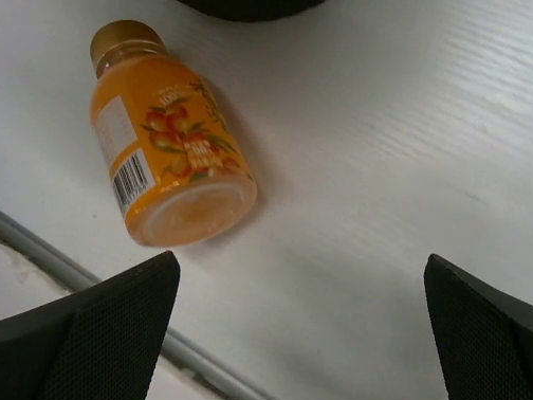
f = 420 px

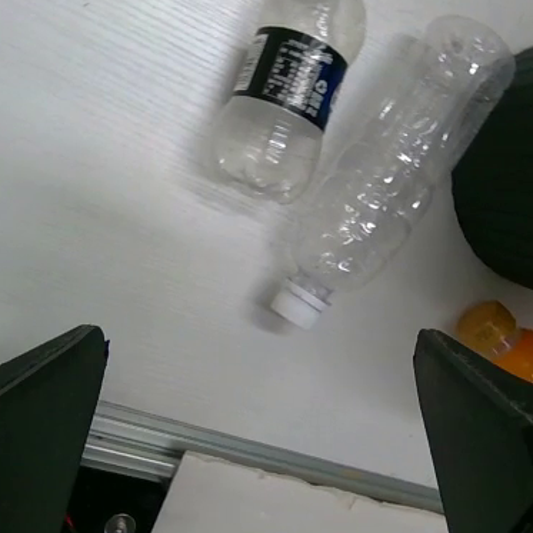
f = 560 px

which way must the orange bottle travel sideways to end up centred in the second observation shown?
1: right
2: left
2

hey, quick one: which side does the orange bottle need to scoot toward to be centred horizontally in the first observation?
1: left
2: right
2

